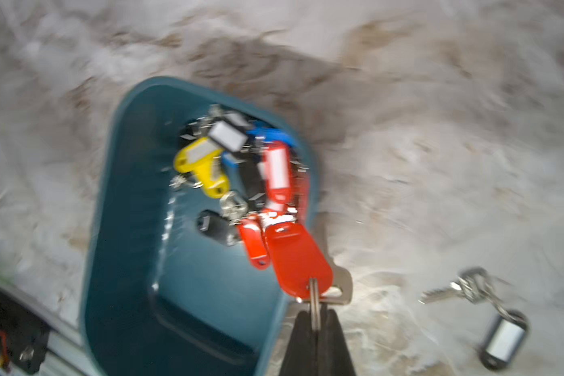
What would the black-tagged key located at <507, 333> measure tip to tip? 5.0 cm
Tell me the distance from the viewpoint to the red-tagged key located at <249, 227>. 24.1 cm
